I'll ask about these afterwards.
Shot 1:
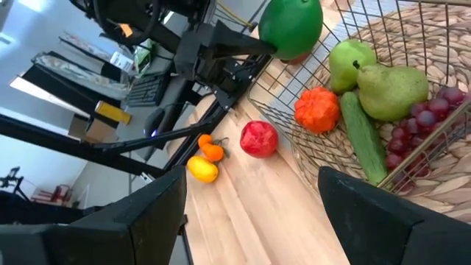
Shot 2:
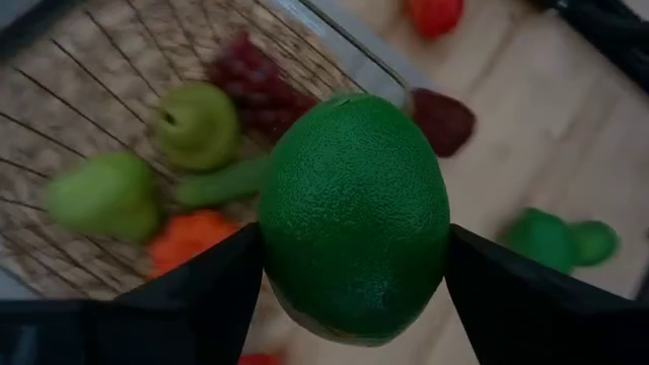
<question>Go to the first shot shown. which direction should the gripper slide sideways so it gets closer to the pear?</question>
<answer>Right</answer>
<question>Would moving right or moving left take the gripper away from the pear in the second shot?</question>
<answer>Right</answer>
